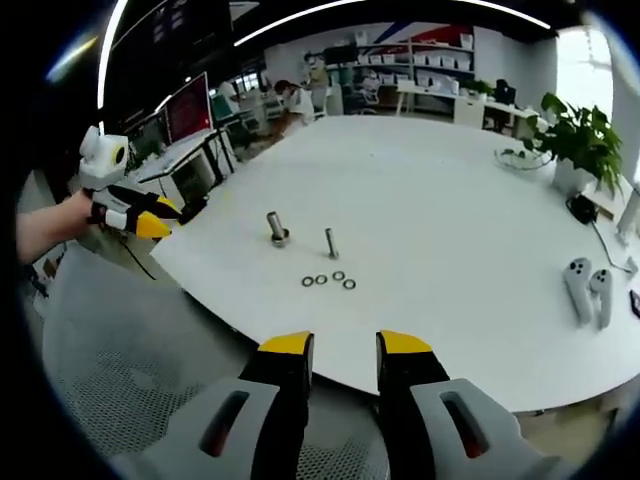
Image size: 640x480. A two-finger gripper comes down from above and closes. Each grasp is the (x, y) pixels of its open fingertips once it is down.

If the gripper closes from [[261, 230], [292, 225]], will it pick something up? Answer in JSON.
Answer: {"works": true}

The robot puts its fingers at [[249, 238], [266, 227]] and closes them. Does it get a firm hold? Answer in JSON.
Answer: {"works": false, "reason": "finger_hits_object"}

